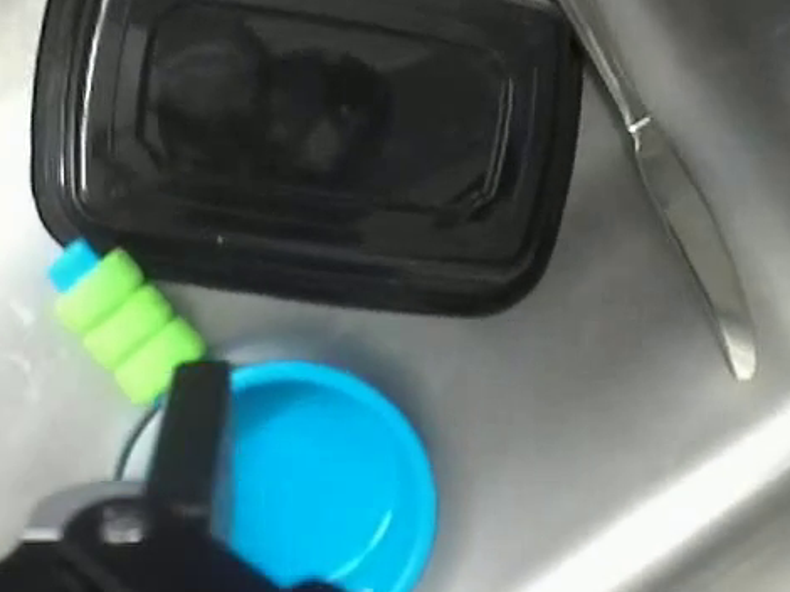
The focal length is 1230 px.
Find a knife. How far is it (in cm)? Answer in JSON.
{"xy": [636, 137], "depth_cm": 52.0}
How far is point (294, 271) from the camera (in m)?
0.479
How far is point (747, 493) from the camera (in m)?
0.536
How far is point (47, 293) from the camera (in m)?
0.505
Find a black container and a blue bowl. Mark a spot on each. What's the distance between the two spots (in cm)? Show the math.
Black container: pixel (305, 101), depth: about 45.7 cm
Blue bowl: pixel (328, 478), depth: about 52.6 cm
Gap across the image: about 15.2 cm
Depth gap = 52.6 - 45.7 = 6.9 cm
Distance = sqrt(gap across the image^2 + depth gap^2) = sqrt(15.2^2 + 6.9^2) = 16.7 cm
